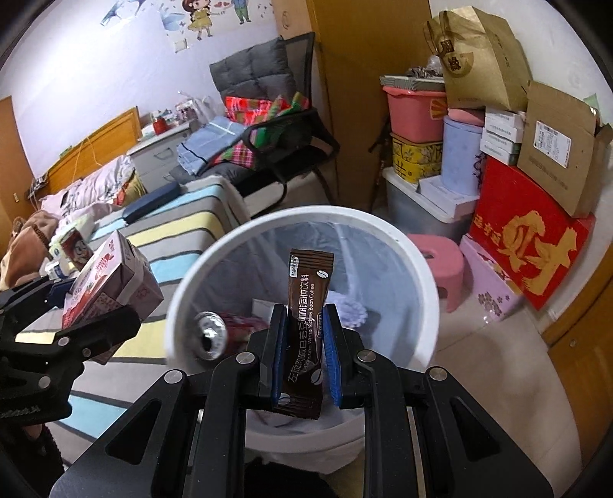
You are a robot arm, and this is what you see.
Query: How far is the can at pixel (209, 335) from where the picture was taken?
Result: The can at pixel (209, 335) sits 20.0 centimeters from the camera.
Query: What's the range from the camera to the brown coffee sachet at pixel (307, 326)?
Result: The brown coffee sachet at pixel (307, 326) is at a depth of 11.2 centimeters.
Query: What's the range from the camera to the pink stool at pixel (441, 261)?
Result: The pink stool at pixel (441, 261) is at a depth of 61.6 centimeters.
Query: Does the camera see the spot at (305, 386) from a shorter distance than the spot at (234, 360)? Yes or no?
Result: no
